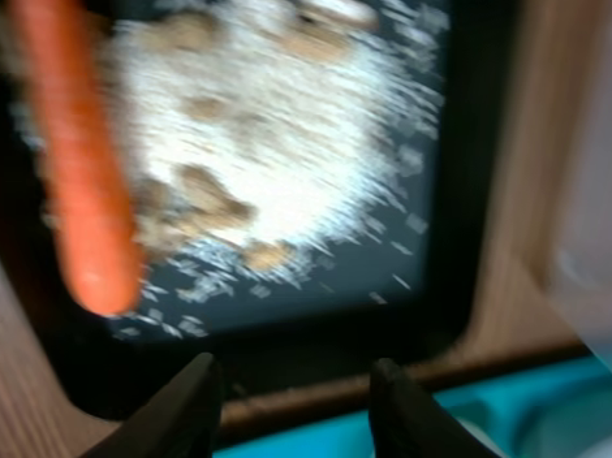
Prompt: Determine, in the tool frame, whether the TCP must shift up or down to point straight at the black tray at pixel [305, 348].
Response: For pointing at the black tray at pixel [305, 348], the required vertical shift in the gripper frame is down.

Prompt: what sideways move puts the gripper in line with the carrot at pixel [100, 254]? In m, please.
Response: 0.074 m to the left to line up with the carrot at pixel [100, 254].

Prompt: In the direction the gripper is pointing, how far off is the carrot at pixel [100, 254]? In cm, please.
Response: 6.8 cm in the pointing direction.

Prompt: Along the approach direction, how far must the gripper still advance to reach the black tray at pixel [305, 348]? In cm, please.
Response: Looks like 10.8 cm.

